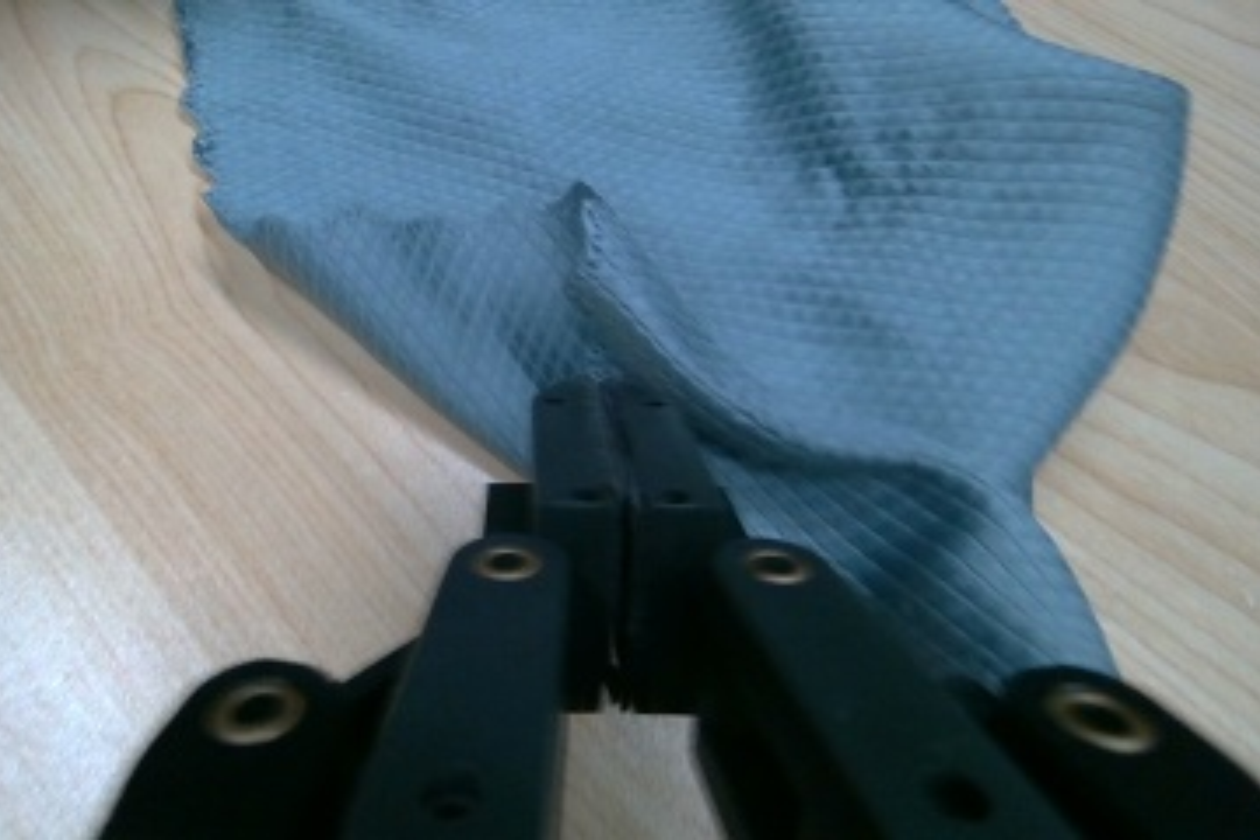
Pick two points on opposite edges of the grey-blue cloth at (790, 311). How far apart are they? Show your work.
Physical size ~ 14.3 cm
Opposite edges: (228, 229), (1111, 359)
Apparent size = sqrt((1111 - 228)**2 + (359 - 229)**2) = 893 px
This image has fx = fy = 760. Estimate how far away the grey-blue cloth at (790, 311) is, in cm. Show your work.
Distance = focal length * physical size / apparent size = 760 * 14.3 / 893 = 12.2 cm
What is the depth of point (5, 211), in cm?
13.4
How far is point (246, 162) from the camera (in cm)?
13.5
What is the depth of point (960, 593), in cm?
9.2
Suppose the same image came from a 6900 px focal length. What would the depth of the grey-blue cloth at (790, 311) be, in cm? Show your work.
Distance = focal length * physical size / apparent size = 6900 * 14.3 / 893 = 110.5 cm
